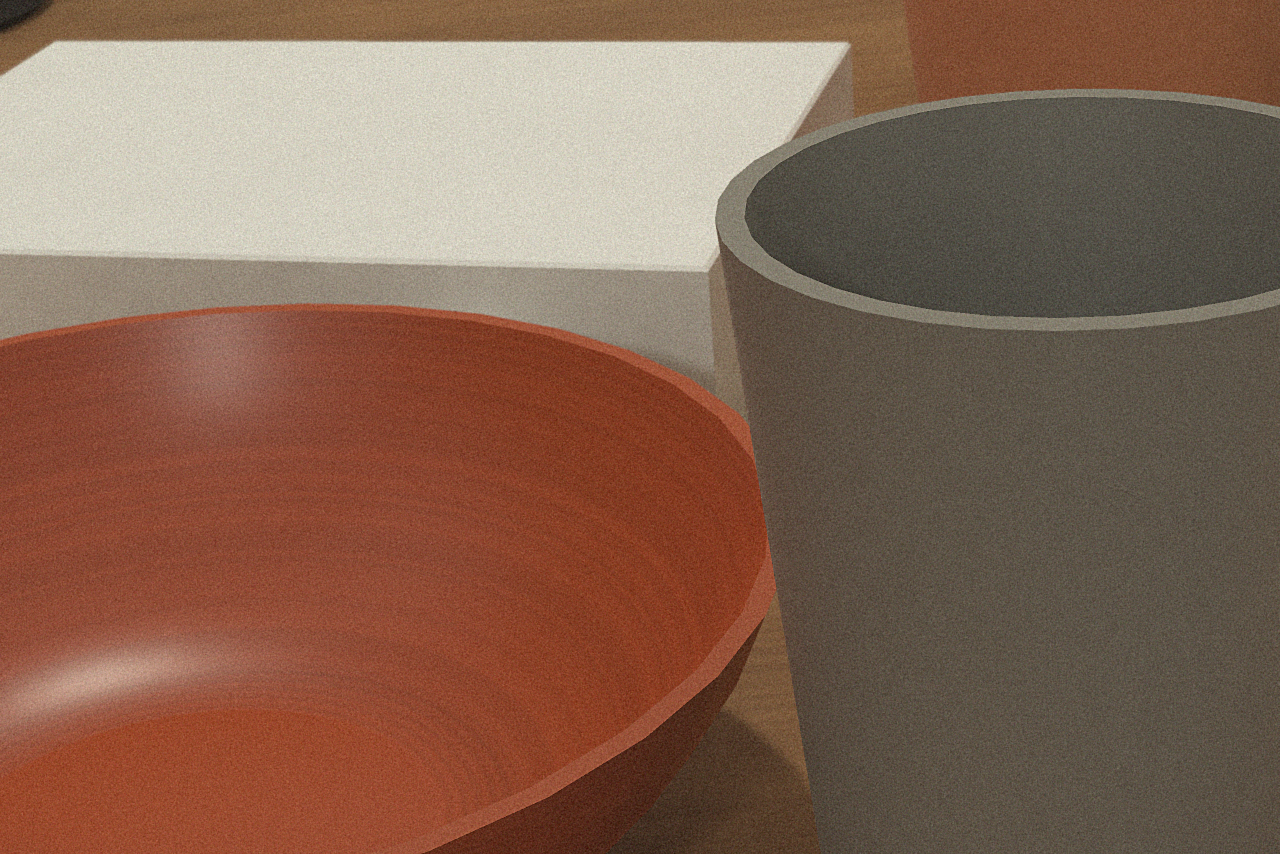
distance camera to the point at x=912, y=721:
0.256 metres
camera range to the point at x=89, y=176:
0.514 metres
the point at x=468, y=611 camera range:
0.394 metres
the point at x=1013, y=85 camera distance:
0.439 metres
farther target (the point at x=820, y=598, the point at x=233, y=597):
the point at x=233, y=597
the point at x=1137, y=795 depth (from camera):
0.253 metres
